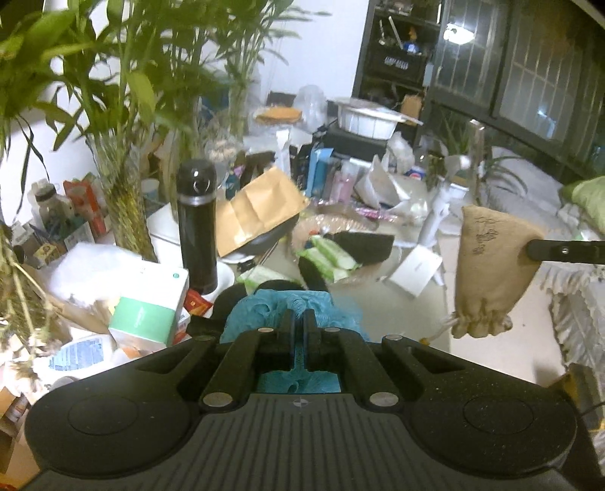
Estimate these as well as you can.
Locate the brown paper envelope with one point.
x=257, y=212

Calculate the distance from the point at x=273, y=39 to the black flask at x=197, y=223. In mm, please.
1342

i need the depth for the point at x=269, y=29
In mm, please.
598

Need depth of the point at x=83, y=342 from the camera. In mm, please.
320

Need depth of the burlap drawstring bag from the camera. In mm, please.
213

